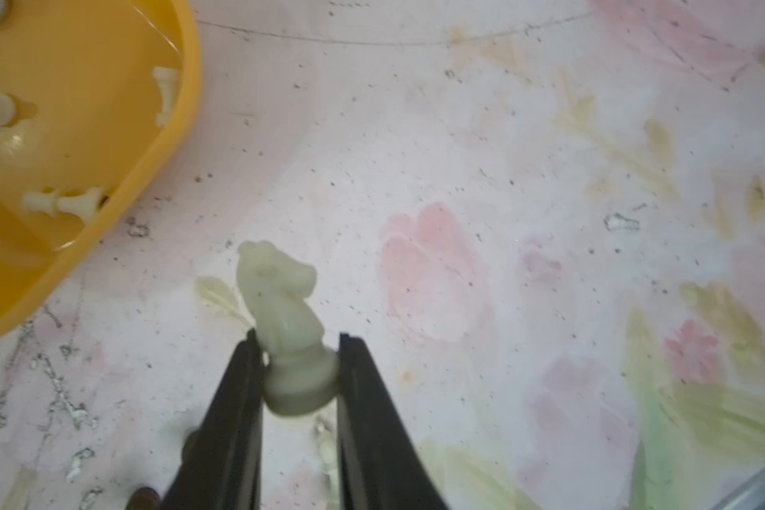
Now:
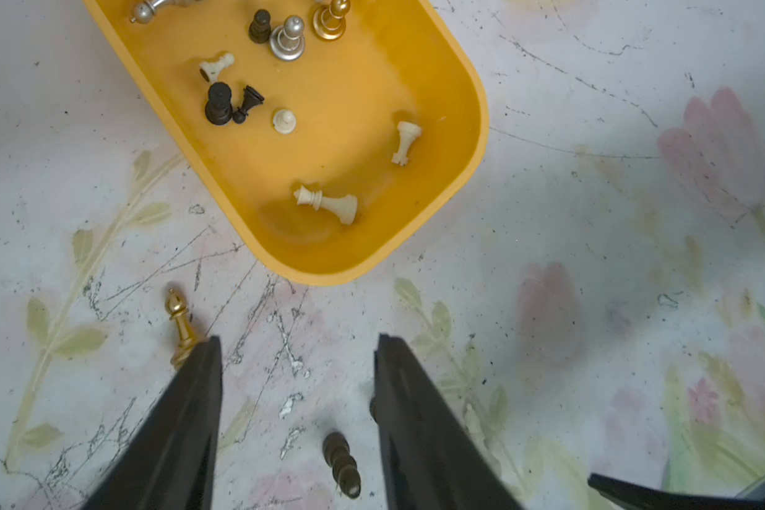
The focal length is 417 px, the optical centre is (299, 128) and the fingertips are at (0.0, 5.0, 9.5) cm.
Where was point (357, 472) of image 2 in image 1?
out of view
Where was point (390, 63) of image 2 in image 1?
out of view
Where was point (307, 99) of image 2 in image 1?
[31, 69]
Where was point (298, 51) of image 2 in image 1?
out of view
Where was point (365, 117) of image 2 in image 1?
[119, 73]
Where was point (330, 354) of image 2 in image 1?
[121, 394]
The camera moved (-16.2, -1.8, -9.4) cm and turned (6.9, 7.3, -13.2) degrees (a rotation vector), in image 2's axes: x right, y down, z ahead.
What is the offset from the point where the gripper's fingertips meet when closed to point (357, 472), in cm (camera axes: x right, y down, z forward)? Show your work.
In image 1: out of view, so can't triangulate
Depth by eye: about 23.2 cm
Right of the camera: about 3.2 cm
Down from the camera: about 18.0 cm
From the fingertips = (right, down, depth) - fingertips = (3.2, 18.0, 23.2) - (0.0, 5.0, 9.5) = (3.2, 13.0, 13.7) cm
Between the fingers? no
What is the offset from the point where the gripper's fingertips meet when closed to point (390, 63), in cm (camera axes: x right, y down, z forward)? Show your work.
In image 1: out of view, so can't triangulate
Depth by eye: about 30.3 cm
Right of the camera: about 6.6 cm
Down from the camera: about -4.4 cm
From the fingertips = (right, down, depth) - fingertips = (6.6, -4.4, 30.3) - (0.0, 5.0, 9.5) = (6.6, -9.4, 20.8) cm
Between the fingers? no
